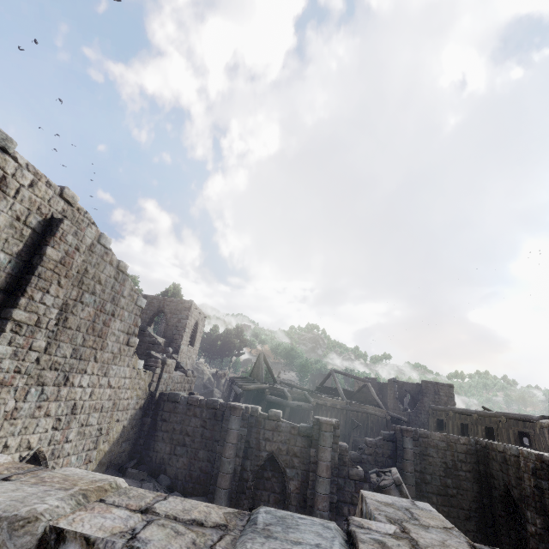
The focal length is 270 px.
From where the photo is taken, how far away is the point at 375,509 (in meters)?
2.52

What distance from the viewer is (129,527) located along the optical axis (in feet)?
5.28

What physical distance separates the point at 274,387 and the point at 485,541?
56.8ft

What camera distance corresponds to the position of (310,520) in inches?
77.0

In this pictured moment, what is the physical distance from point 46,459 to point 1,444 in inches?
75.7

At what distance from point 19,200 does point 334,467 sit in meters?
16.0

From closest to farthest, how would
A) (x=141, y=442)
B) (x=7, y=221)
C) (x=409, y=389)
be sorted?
(x=7, y=221) → (x=141, y=442) → (x=409, y=389)

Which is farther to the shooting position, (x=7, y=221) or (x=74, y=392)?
(x=74, y=392)

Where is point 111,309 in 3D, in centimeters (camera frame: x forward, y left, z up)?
(1174, 699, -149)

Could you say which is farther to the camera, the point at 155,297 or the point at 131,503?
the point at 155,297

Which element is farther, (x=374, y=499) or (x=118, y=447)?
(x=118, y=447)

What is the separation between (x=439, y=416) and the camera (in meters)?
24.9

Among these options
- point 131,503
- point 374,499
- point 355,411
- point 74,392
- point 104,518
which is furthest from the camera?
point 355,411

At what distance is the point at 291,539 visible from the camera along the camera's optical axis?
5.32 feet

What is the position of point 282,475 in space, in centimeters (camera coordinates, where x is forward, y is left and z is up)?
(1355, -40, -993)

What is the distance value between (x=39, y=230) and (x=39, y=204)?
2.55ft

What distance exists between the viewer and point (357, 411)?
94.0 ft

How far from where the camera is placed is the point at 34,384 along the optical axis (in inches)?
344

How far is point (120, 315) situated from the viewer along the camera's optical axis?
12352mm

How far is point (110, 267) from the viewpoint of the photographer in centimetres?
1147

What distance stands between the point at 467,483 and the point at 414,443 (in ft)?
11.0

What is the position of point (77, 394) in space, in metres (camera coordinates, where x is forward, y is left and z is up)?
(10.41, 7.46, -4.54)

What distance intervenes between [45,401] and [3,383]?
2104 mm
